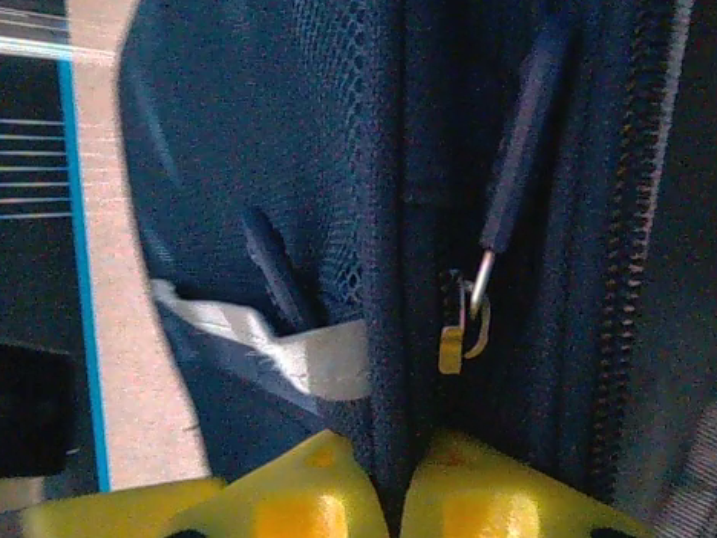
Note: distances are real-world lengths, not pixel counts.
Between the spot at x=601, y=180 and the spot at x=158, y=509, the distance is 11.1 cm.
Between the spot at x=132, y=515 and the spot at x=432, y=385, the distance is 8.2 cm.
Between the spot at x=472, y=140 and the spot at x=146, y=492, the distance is 10.2 cm.
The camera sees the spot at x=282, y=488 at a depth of 7.4 cm.
